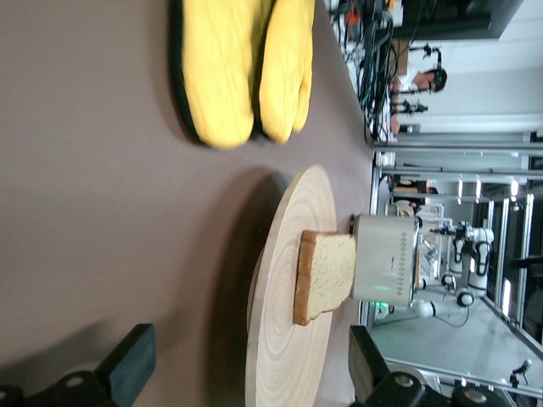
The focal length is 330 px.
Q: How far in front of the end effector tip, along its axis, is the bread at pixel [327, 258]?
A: 16.8 centimetres
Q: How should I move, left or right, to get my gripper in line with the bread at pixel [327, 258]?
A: right
